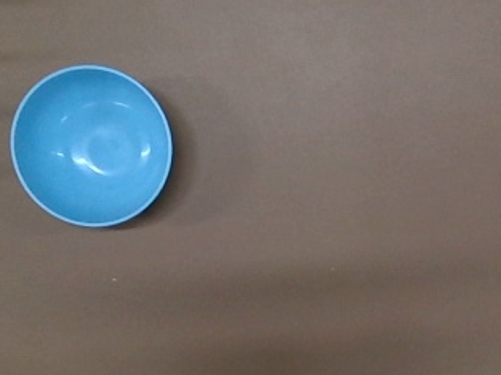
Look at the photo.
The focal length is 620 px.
width of the blue bowl in scene = 13.3 centimetres.
